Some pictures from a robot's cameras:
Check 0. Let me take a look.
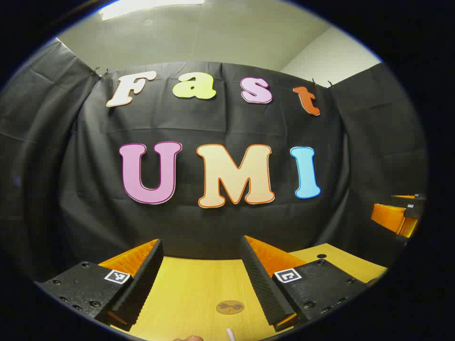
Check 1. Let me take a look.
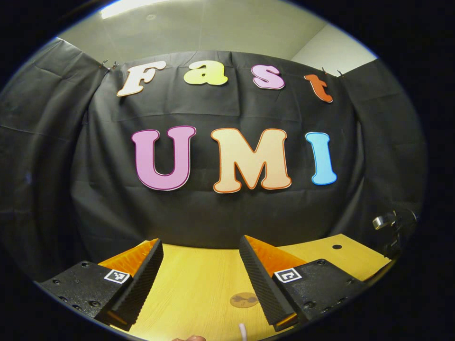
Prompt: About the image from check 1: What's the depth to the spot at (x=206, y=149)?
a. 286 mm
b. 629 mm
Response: b

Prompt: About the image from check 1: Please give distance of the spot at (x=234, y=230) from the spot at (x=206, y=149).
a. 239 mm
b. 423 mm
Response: b

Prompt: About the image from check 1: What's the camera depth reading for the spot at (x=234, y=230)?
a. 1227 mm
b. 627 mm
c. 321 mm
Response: b

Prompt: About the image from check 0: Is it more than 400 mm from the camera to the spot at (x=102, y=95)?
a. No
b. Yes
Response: b

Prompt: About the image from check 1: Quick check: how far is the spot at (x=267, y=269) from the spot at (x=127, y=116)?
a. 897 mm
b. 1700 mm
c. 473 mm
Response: a

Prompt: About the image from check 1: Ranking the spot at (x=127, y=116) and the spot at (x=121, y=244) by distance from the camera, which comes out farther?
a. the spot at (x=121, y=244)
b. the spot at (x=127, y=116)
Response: b

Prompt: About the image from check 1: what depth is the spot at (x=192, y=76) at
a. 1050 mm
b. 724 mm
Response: b

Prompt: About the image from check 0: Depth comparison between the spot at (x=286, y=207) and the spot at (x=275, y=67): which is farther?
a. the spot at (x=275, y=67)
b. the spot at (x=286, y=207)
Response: a

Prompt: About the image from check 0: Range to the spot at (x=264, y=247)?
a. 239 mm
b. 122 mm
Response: b

